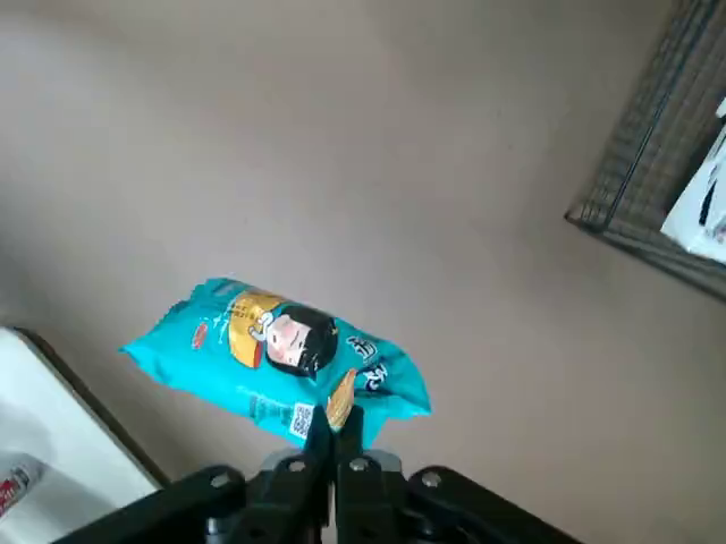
the surface at (302, 418) observed depth (cm) = 14.2
the chips seen at (285, 357) observed depth (cm) = 14.7
farther from viewpoint the surface at (682, 481) vs the surface at (301, 73) = surface at (682, 481)
